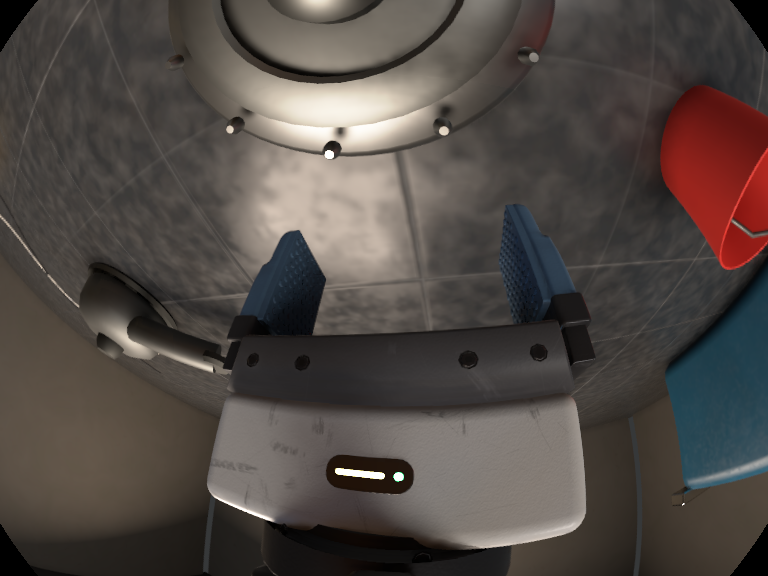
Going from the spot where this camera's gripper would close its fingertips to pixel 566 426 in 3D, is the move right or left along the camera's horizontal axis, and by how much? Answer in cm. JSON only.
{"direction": "right", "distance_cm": 2.9}

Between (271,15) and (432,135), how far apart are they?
0.584 feet

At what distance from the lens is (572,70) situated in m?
0.155

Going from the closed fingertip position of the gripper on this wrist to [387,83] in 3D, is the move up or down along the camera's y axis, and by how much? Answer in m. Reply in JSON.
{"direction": "up", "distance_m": 0.130}

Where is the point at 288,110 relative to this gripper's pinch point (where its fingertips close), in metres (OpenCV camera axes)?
(-0.087, -0.124, 0.049)

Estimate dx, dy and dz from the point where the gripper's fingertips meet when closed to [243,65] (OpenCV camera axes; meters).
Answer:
(-0.120, -0.155, 0.013)

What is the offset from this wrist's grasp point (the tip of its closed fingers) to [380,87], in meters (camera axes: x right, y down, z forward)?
(-0.012, -0.128, 0.034)

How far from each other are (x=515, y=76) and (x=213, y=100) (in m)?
0.278

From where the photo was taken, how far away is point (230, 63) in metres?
0.139

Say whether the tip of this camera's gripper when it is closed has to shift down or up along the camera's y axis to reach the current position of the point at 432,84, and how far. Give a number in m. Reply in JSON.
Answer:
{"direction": "up", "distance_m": 0.129}

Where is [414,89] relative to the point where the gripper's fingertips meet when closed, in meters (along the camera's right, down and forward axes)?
(0.013, -0.126, 0.033)

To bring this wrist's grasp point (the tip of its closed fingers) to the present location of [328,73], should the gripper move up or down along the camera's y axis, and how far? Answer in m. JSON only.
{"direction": "up", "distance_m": 0.149}

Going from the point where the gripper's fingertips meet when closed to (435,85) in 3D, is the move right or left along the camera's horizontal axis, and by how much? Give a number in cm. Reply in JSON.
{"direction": "right", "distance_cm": 2.8}

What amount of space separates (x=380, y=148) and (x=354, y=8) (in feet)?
0.444

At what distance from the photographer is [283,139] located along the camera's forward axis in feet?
0.737

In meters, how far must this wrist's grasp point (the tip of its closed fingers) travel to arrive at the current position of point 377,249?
0.245

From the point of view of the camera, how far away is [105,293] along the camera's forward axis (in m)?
0.421

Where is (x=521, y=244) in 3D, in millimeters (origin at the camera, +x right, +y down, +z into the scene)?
(50, -16, 90)

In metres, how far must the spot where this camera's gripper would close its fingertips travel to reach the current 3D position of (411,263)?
0.261

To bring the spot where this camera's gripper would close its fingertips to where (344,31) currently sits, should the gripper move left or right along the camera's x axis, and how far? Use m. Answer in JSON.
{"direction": "left", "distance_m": 0.039}
